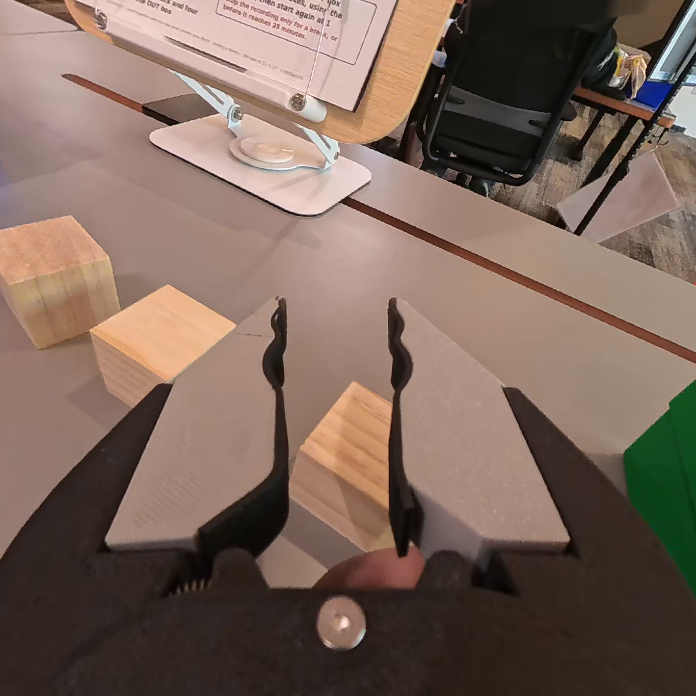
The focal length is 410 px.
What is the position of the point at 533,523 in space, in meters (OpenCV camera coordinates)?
(0.030, 0.028, 0.067)

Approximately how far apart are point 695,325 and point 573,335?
6.67 inches

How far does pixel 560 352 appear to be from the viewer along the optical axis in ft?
1.161

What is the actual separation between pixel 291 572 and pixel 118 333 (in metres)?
0.143

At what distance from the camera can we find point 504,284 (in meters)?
0.408

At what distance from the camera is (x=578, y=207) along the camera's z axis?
2158 millimetres

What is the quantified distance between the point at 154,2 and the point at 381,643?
454mm

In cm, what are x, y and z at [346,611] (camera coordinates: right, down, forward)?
(0.0, 3.3, 5.2)

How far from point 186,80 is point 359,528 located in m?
0.451

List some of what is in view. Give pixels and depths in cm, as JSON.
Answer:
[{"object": "white stand", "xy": [263, 158], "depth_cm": 45.6}]

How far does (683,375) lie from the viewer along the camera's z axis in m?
0.373

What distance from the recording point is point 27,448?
204mm

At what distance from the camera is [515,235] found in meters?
0.488

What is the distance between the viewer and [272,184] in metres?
0.436

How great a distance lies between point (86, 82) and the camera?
1.705 feet
